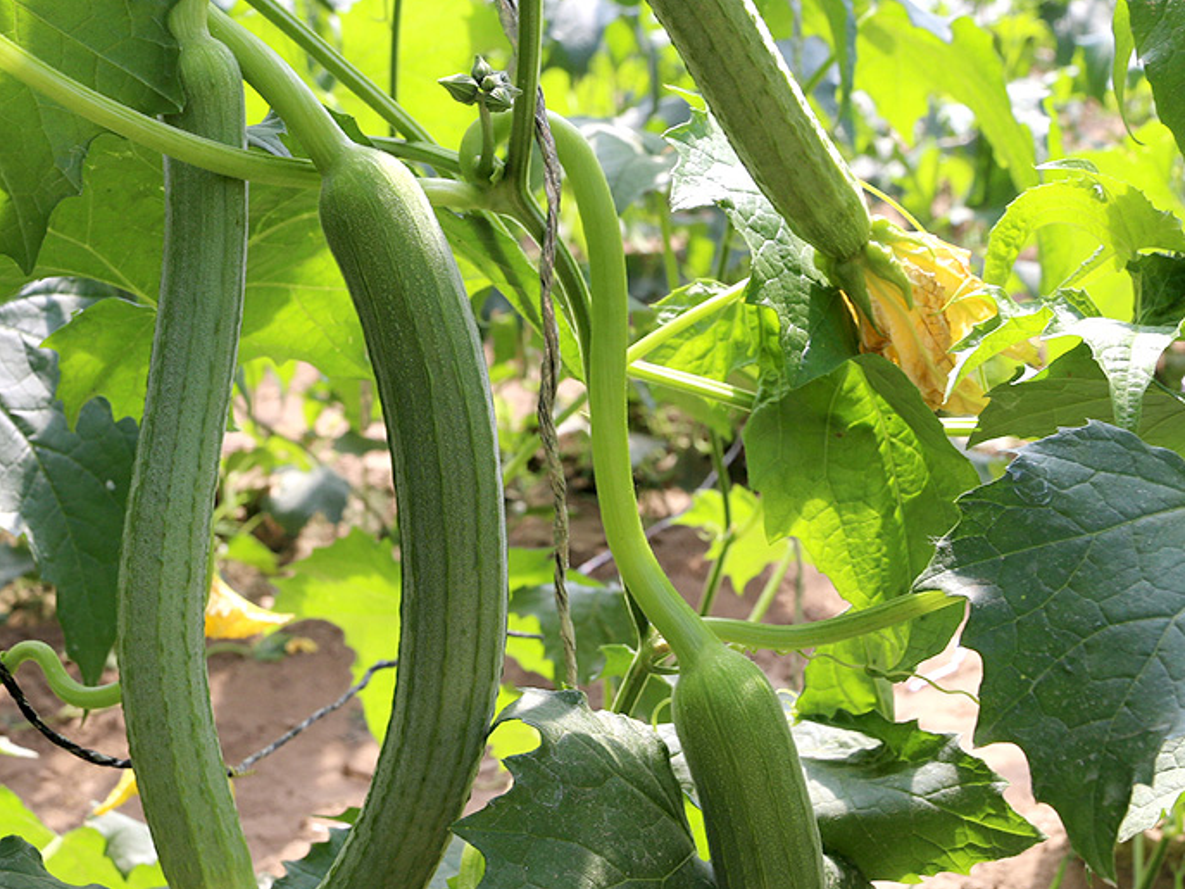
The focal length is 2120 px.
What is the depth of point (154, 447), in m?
0.68
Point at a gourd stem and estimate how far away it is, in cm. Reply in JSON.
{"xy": [611, 399], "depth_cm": 75.4}
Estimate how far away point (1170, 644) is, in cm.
64.9
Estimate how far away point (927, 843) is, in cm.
81.0
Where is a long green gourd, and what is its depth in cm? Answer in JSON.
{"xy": [433, 539], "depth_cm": 66.7}
